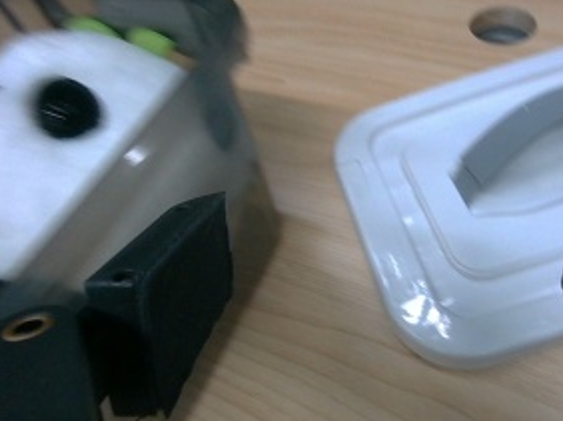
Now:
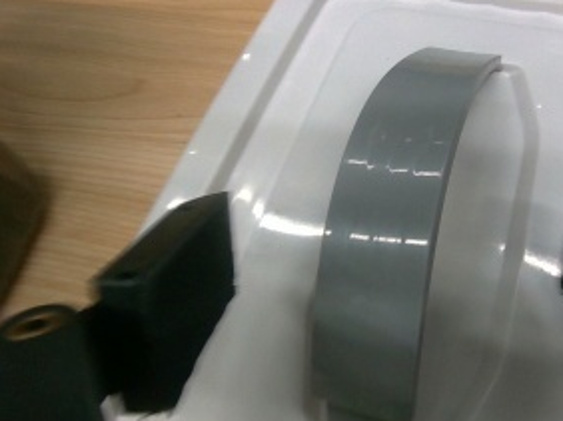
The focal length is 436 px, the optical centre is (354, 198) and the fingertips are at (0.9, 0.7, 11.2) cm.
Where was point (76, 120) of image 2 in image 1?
[296, 179]
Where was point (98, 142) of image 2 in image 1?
[309, 195]
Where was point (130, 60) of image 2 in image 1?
[324, 142]
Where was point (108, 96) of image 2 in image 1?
[313, 165]
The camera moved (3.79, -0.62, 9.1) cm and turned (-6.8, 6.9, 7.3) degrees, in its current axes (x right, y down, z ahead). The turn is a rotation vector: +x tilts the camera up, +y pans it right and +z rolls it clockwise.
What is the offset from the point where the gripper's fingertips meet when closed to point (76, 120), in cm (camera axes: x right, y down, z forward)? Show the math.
Match in image 1: (296, 179)
Lens distortion: small
Corrected for the turn = (296, 179) rotated by (6.8, -6.9, -7.3) degrees = (235, 137)
Parallax in x = 235 - 76 = 159 px
Pixels from centre = 235 - 354 = -119 px
Depth = (focal length · move right - pixels from centre · move ahead) / parallax = (436 · 3.79 - (-119) · 9.1) / 159 = (1652.44 - (-1082.9)) / 159 = 2735.34 / 159 = 17.2 cm
Right of the camera = (x - centre x) · depth / focal length = (76 - 354) · 17.2 / 436 = -11.0 cm
Down from the camera = (y - centre y) · depth / focal length = (120 - 198) · 17.2 / 436 = -3.1 cm
Offset = (right, down, depth) - fingertips = (-11.0, -3.1, 17.2) - (0.9, 0.7, 11.2) = (-11.9, -3.8, 6.0) cm
Would closing now pinch that exact spot? no
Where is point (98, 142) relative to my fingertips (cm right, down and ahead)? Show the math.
Match in image 1: (309, 195)
Lens distortion: small
Corrected for the turn = (309, 195) rotated by (6.8, -6.9, -7.3) degrees = (251, 152)
Parallax in x = 251 - 98 = 153 px
Pixels from centre = 251 - 354 = -103 px
Depth = (focal length · move right - pixels from centre · move ahead) / parallax = (436 · 3.79 - (-103) · 9.1) / 153 = (1652.44 - (-937.3)) / 153 = 2589.74 / 153 = 16.9 cm
Right of the camera = (x - centre x) · depth / focal length = (98 - 354) · 16.9 / 436 = -9.9 cm
Down from the camera = (y - centre y) · depth / focal length = (142 - 198) · 16.9 / 436 = -2.2 cm
Offset = (right, down, depth) - fingertips = (-9.9, -2.2, 16.9) - (0.9, 0.7, 11.2) = (-10.8, -2.9, 5.7) cm
Would closing now pinch that exact spot? no
